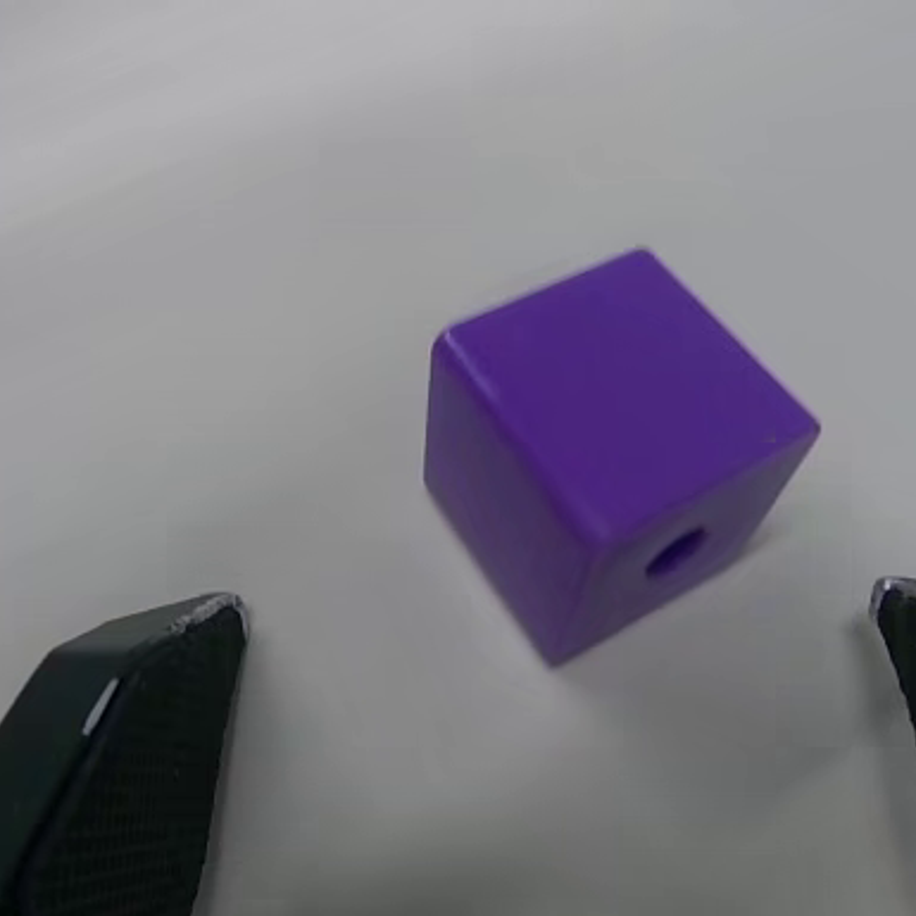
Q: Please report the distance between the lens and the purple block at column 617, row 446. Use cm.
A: 8.7
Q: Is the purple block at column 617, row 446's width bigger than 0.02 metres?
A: Yes
